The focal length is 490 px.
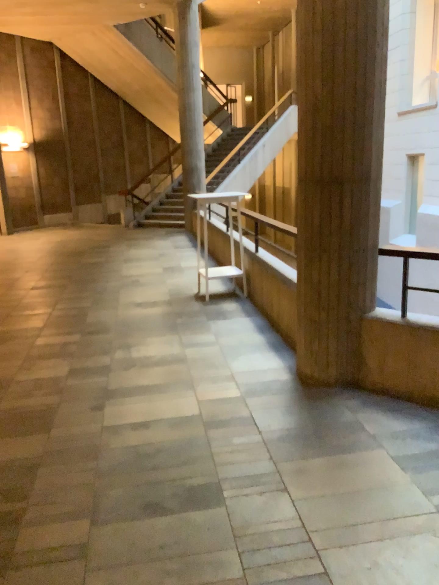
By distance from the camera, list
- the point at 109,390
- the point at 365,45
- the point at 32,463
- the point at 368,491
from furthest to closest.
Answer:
the point at 109,390 > the point at 365,45 > the point at 32,463 > the point at 368,491

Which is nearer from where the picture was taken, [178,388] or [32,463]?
[32,463]

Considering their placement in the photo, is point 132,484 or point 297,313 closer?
point 132,484

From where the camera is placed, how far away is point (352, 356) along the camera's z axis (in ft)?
10.9

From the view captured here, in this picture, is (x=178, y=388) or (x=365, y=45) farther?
(x=178, y=388)

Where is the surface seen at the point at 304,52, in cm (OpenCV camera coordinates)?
(52, -141, 296)

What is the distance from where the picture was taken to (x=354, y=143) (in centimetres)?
297

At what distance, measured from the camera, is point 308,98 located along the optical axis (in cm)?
302

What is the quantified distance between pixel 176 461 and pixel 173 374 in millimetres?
1118

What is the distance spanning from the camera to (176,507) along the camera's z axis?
2.22 metres

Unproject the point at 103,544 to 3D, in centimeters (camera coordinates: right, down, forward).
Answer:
(-48, 106, 203)

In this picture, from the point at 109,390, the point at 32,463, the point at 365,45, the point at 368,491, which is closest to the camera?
the point at 368,491

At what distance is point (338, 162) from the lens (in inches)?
117

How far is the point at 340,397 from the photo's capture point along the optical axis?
3.22 m

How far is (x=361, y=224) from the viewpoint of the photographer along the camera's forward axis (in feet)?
10.2

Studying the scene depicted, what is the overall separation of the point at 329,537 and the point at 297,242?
1.88 metres

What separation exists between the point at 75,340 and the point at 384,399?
8.86ft

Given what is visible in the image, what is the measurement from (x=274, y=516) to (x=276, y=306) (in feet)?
7.73

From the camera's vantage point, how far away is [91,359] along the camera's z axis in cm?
401

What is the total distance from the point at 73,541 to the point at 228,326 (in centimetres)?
282

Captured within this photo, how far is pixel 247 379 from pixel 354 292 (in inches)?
38.9

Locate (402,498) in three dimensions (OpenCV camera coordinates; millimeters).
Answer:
(840, 969, 2244)

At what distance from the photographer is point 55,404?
326cm
